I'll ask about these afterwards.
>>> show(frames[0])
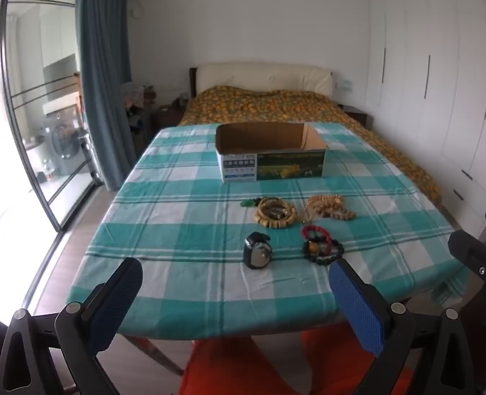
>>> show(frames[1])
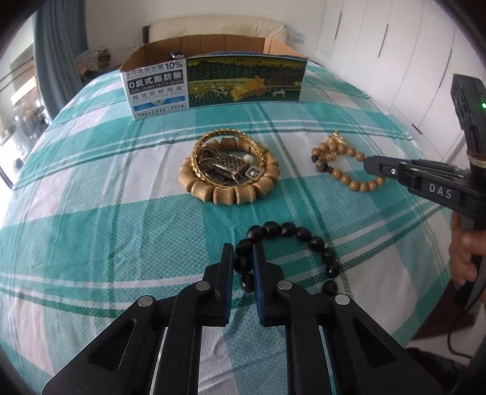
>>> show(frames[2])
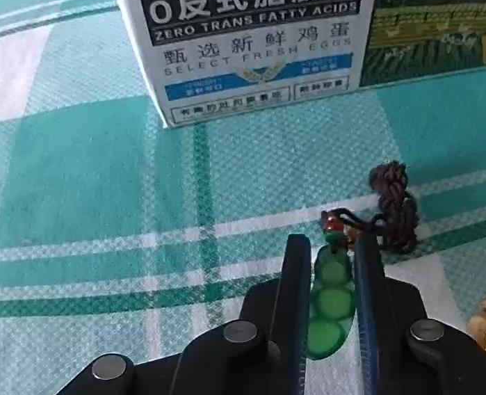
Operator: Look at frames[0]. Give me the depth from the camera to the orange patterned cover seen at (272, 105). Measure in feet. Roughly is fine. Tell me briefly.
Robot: Looks like 7 feet.
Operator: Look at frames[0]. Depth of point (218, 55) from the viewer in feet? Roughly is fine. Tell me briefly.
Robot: Looks like 7 feet.
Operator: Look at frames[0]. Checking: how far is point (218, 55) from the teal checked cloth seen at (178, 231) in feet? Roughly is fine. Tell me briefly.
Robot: Close to 8 feet.
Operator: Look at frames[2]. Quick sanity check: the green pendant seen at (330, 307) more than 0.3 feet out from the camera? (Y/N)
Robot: Y.
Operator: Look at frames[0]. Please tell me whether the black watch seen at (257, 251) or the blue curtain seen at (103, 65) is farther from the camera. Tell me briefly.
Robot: Looks like the blue curtain.
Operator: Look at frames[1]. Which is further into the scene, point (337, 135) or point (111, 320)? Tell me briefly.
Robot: The more distant is point (337, 135).
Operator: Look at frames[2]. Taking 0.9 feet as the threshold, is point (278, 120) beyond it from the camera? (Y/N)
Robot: N.
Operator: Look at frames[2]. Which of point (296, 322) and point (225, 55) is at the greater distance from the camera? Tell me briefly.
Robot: Point (225, 55) is the farther one.
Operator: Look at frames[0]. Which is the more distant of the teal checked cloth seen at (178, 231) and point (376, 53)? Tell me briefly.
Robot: My answer is point (376, 53).
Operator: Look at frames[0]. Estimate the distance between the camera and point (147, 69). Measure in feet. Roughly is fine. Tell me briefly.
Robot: It's about 7 feet away.
